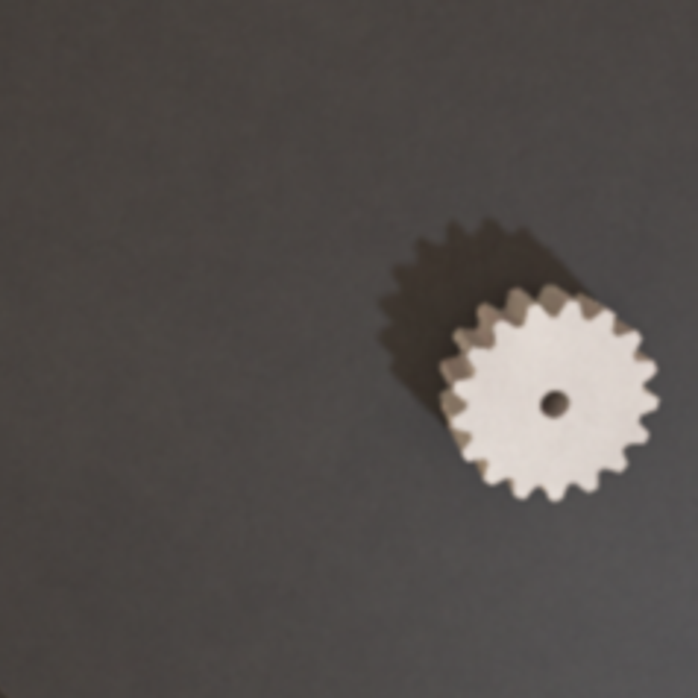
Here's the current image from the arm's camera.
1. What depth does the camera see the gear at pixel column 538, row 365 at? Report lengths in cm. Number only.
22.8
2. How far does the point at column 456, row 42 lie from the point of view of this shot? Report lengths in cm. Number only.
23.2
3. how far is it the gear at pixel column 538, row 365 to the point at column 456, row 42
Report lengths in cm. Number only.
7.6
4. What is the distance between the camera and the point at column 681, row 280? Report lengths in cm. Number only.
24.7
